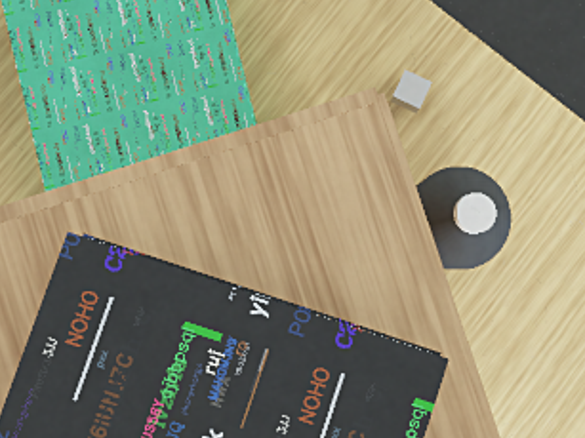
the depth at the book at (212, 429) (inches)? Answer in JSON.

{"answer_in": 15}

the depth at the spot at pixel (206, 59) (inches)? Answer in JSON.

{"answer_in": 36}

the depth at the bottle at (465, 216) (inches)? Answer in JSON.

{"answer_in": 25}

